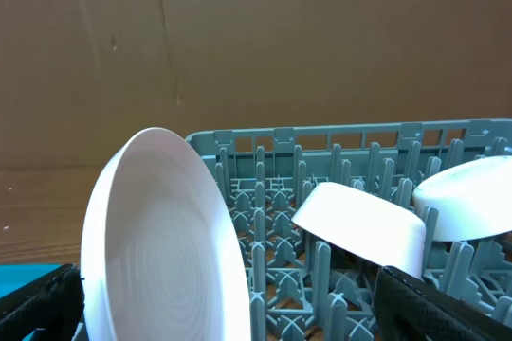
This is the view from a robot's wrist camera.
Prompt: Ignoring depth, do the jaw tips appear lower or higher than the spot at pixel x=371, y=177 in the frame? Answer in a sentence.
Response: In the frame, the jaw tips appear lower than the spot at pixel x=371, y=177.

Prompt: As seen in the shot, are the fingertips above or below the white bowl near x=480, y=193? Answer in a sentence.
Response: In the shot, the fingertips are below the white bowl near x=480, y=193.

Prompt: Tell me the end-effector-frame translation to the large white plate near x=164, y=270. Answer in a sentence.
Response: The hand-frame displacement from the fingertips to the large white plate near x=164, y=270 is 4.0 cm to the left, 6.8 cm down and 7.8 cm forward.

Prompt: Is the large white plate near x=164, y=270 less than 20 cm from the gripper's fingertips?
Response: yes

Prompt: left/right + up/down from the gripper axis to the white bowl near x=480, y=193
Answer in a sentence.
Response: The alignment correction needed for the white bowl near x=480, y=193 in gripper coordinates is 23.1 cm to the right and 6.6 cm down.

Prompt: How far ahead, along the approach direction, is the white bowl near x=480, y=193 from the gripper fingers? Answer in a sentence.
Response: The approach depth from the fingertips to the white bowl near x=480, y=193 is about 17.5 cm.

